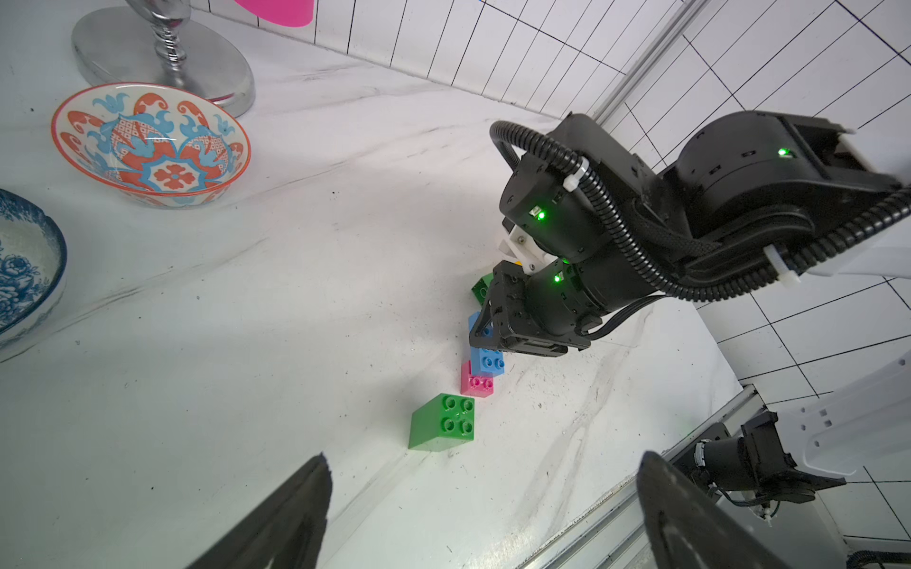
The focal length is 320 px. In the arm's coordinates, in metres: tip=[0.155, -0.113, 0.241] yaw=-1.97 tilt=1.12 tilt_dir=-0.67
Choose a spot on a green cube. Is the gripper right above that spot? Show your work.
Green cube: at (444, 419)
Spot straight below the gripper: (336, 494)
Offset right in the image ≈ 0.058 m
Offset up in the image ≈ 0.045 m
Image right, in the arm's axes = (cos(yaw), sin(yaw)) = (cos(-1.97), sin(-1.97)) = (-0.389, -0.921)
Image up, in the arm's axes = (-sin(yaw), cos(yaw)) = (0.921, -0.389)
Move = offset right · image right + offset up · image up = 0.058 · (-0.389, -0.921) + 0.045 · (0.921, -0.389) = (0.019, -0.071) m
Target = tip + move = (0.155, -0.113) + (0.019, -0.071) = (0.174, -0.184) m
Length of the move = √(0.019² + (-0.071)²) = 0.073 m
Lined up (within 0.02 m)? 0.073 ≥ 0.02, so no
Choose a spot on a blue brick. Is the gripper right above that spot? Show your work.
Blue brick: at (488, 366)
Spot straight below the gripper: (336, 494)
Offset right in the image ≈ 0.127 m
Offset up in the image ≈ 0.111 m
Image right, in the arm's axes = (cos(yaw), sin(yaw)) = (cos(-1.97), sin(-1.97)) = (-0.389, -0.921)
Image up, in the arm's axes = (-sin(yaw), cos(yaw)) = (0.921, -0.389)
Move = offset right · image right + offset up · image up = 0.127 · (-0.389, -0.921) + 0.111 · (0.921, -0.389) = (0.053, -0.160) m
Target = tip + move = (0.155, -0.113) + (0.053, -0.160) = (0.208, -0.273) m
Length of the move = √(0.053² + (-0.160)²) = 0.169 m
Lined up (within 0.02 m)? 0.169 ≥ 0.02, so no
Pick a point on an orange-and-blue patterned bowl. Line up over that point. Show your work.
Orange-and-blue patterned bowl: at (144, 137)
Spot straight below the gripper: (336, 494)
Offset right in the image ≈ -0.232 m
Offset up in the image ≈ 0.264 m
Image right, in the arm's axes = (cos(yaw), sin(yaw)) = (cos(-1.97), sin(-1.97)) = (-0.389, -0.921)
Image up, in the arm's axes = (-sin(yaw), cos(yaw)) = (0.921, -0.389)
Move = offset right · image right + offset up · image up = -0.232 · (-0.389, -0.921) + 0.264 · (0.921, -0.389) = (0.333, 0.111) m
Target = tip + move = (0.155, -0.113) + (0.333, 0.111) = (0.488, -0.002) m
Length of the move = √(0.333² + 0.111²) = 0.351 m
Already lined up (within 0.02 m)? 0.351 ≥ 0.02, so no
